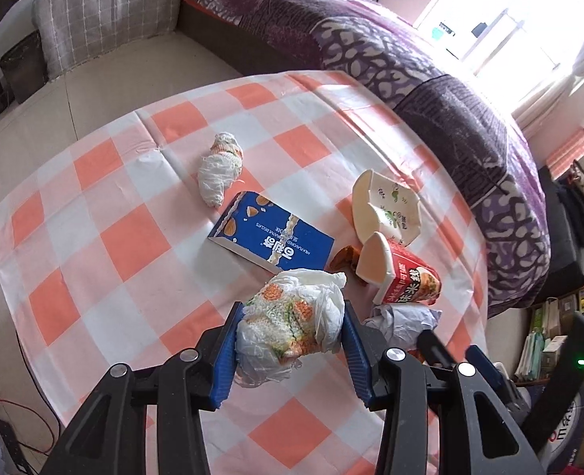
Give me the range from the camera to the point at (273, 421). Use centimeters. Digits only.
16.7

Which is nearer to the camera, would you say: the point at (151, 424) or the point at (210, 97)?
point at (151, 424)

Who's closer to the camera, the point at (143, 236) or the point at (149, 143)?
point at (143, 236)

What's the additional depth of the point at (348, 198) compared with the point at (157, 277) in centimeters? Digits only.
9.6

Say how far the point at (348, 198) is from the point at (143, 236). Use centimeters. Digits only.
22.3

